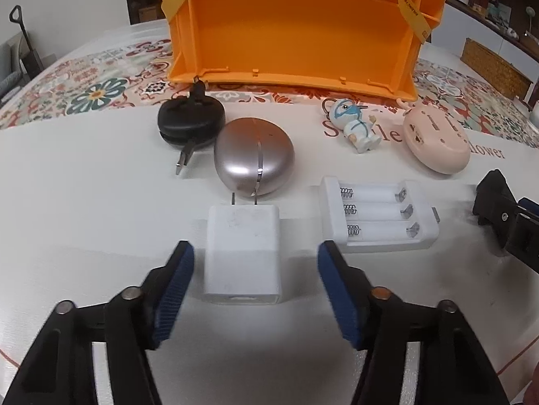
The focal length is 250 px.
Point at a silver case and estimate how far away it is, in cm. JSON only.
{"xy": [253, 161], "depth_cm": 14.1}
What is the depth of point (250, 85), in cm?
26.2
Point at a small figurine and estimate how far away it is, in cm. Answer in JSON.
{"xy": [357, 128], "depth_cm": 18.4}
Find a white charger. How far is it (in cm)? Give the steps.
Location: (243, 254)
Edges: (204, 254), (280, 254)
Size in pixels = 280 − 204 = 76 px
Real size ≈ 3.5 cm
Depth = focal length × real size ÷ size in pixels = 250 × 3.5 ÷ 76 = 11.5 cm
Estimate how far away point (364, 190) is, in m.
0.15
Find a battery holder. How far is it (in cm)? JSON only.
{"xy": [379, 214], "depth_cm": 14.3}
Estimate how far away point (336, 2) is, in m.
0.17
